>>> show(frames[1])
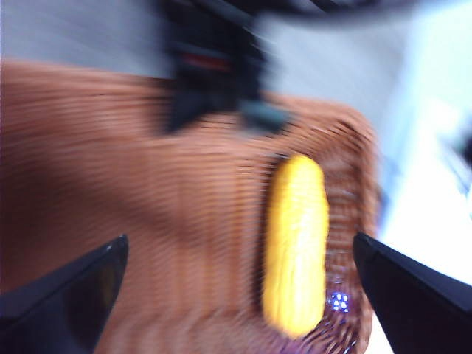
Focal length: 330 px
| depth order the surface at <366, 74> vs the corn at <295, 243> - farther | The surface at <366, 74> |
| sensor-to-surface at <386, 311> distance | 10.5 centimeters |
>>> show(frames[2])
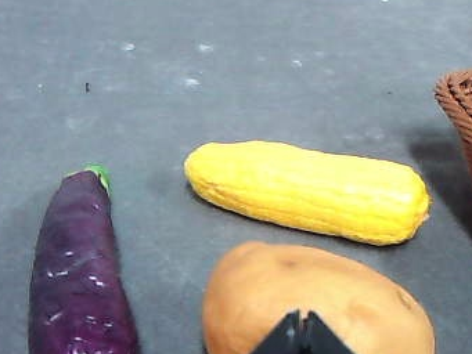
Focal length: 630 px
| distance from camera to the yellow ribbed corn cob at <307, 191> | 32.7 centimeters |
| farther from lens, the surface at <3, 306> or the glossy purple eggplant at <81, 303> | The surface at <3, 306> |
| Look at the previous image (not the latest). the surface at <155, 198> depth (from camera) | 26.1 centimeters |
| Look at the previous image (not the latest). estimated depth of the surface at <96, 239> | 25.3 centimeters |
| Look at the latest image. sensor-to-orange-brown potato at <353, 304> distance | 22.3 centimeters |
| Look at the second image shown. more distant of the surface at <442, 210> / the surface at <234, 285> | The surface at <442, 210> |
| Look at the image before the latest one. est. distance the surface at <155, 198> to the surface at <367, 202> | 17.5 centimeters |
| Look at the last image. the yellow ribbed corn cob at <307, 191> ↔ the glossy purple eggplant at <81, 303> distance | 13.2 centimeters |
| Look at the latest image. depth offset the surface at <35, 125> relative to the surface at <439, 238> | 8.4 centimeters |
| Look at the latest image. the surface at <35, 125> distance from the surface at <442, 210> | 26.9 centimeters |
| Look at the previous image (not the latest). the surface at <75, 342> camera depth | 9.3 centimeters |
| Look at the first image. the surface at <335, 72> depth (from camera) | 43.3 centimeters |
